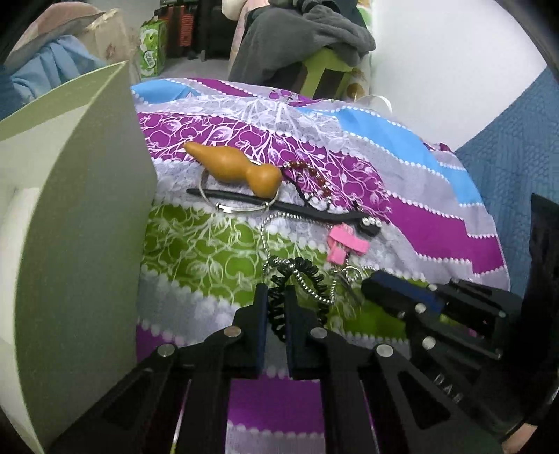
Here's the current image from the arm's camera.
Give the depth of the point at (241,372) relative to the camera.
1. 0.07 m
2. 0.13 m
1
Is the distance from the camera to the point at (231,232) greater than the distance to the point at (156,298)?
1. No
2. Yes
2
Tell me how far into the scene the point at (173,178) sits, measured from the camera.
1. 0.46 m
2. 0.27 m
3. 0.10 m
4. 0.16 m
4
What distance separates the point at (263,49) from the camera?
1. 0.62 m
2. 0.31 m
3. 0.44 m
3
Give me the range from the camera to the point at (439,290).
1. 0.11 m
2. 0.21 m
1
Could you estimate how far the point at (455,175) is from the camera?
1. 0.13 m
2. 0.26 m
3. 0.49 m
2
